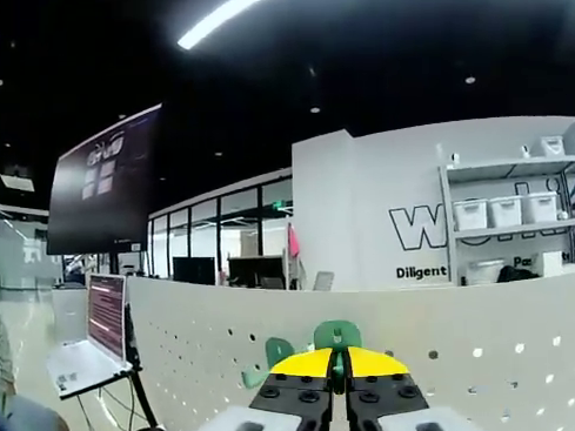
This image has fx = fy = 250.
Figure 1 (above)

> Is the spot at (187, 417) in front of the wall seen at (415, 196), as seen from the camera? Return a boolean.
true
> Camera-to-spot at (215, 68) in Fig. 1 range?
1933 millimeters
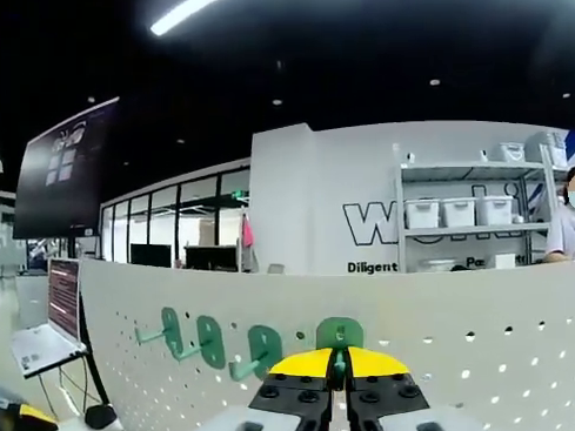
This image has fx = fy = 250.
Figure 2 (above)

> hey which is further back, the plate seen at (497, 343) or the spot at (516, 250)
the spot at (516, 250)
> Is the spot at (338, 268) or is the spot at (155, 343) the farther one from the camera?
the spot at (338, 268)
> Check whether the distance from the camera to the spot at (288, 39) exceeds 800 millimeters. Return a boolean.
true
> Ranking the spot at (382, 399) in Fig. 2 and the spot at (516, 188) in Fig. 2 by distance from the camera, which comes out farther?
the spot at (516, 188) in Fig. 2
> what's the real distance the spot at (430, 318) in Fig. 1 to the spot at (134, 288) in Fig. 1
379 millimeters
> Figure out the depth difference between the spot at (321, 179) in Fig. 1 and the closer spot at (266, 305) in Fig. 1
2663 millimeters
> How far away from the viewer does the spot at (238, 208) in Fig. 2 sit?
3865 millimeters
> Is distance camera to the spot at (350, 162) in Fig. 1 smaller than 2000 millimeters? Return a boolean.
false
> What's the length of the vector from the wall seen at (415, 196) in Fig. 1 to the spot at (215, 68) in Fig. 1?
2358 millimeters
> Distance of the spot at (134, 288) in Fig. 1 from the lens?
316 millimeters
